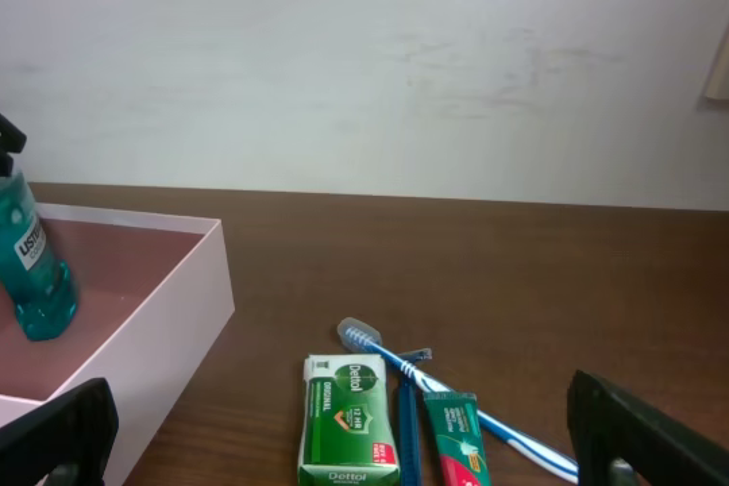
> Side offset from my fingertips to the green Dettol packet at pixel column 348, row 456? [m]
0.012 metres right, more or less.
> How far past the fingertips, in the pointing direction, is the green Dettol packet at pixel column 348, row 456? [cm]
Around 9.5 centimetres to go.
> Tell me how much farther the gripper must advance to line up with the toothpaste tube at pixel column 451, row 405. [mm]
About 140 millimetres, forward only.
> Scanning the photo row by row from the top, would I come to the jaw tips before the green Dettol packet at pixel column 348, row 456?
Yes.
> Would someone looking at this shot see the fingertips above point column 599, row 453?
Yes.
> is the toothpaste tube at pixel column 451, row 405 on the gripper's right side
yes
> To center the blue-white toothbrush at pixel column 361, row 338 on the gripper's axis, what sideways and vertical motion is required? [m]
The gripper should go 0.026 metres right and 0.134 metres down.
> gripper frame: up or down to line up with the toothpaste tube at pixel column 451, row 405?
In the end effector's frame, the vertical direction toward the toothpaste tube at pixel column 451, row 405 is down.
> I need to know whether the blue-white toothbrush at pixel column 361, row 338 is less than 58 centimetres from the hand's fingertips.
yes
